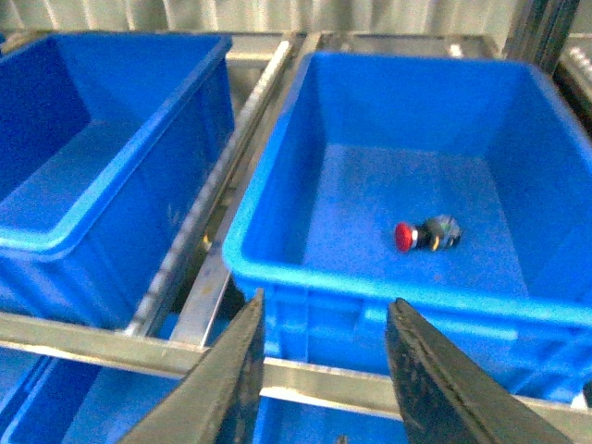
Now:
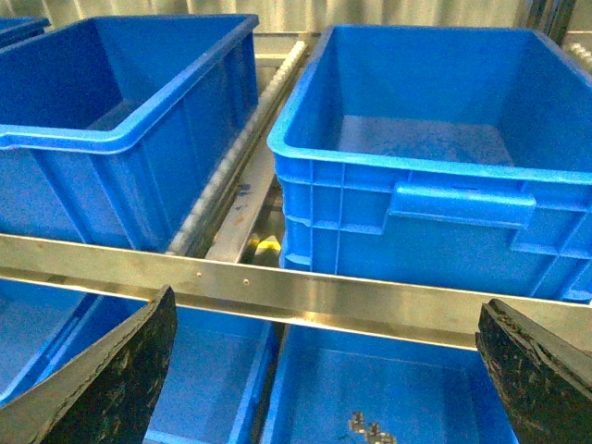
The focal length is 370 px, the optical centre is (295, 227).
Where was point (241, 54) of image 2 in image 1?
[213, 81]
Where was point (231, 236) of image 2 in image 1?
[199, 308]
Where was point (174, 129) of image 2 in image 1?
[131, 201]
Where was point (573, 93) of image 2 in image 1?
[566, 156]
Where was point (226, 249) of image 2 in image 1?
[193, 323]
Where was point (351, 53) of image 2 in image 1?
[332, 81]
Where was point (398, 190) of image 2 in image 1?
[366, 314]
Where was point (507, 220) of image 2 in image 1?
[485, 349]
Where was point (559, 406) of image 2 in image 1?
on the gripper
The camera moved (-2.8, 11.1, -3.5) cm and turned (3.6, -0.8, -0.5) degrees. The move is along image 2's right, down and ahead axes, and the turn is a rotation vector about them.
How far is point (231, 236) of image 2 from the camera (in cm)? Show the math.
Same point in image 1: (199, 308)
Lens distortion: small
Corrected for the turn = (199, 308) rotated by (-3.6, 0.8, 0.5) degrees = (202, 332)
Shift in y = 332 - 236 = 96 px
Pixels from centre = 332 - 227 = 105 px
Depth = (focal length * move down - pixels from centre * move ahead) / shift = (370 * 11.1 - 105 * (-3.5)) / 96 = (4107 - (-367.5)) / 96 = 4474.5 / 96 = 46.6 cm
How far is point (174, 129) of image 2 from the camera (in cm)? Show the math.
Same point in image 1: (131, 201)
Lens distortion: small
Corrected for the turn = (131, 201) rotated by (-3.6, 0.8, 0.5) degrees = (138, 223)
Shift in y = 223 - 129 = 94 px
Pixels from centre = 223 - 227 = -4 px
Depth = (focal length * move down - pixels from centre * move ahead) / shift = (370 * 11.1 - (-4) * (-3.5)) / 94 = (4107 - 14) / 94 = 4093 / 94 = 43.5 cm
